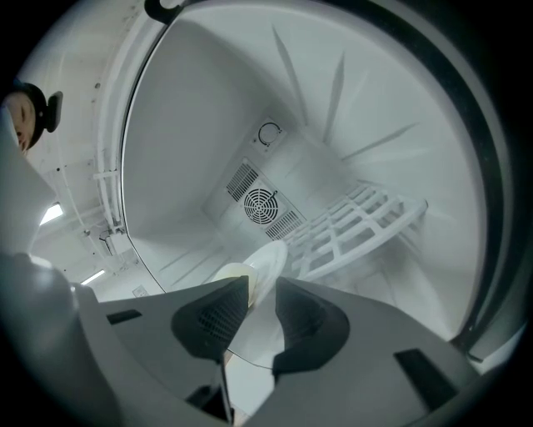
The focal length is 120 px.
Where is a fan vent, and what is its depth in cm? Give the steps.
Location: (258, 203)
Endpoints: (258, 189), (264, 224)
Apparent size = √((264 - 258)² + (224 - 189)²) = 36 px
Actual size ≈ 7.9 cm
Distance = focal length · actual size / apparent size = 120 · 7.9 / 36 = 26.3 cm
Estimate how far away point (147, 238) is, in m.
0.218
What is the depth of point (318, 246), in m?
0.123
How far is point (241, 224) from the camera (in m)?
0.319
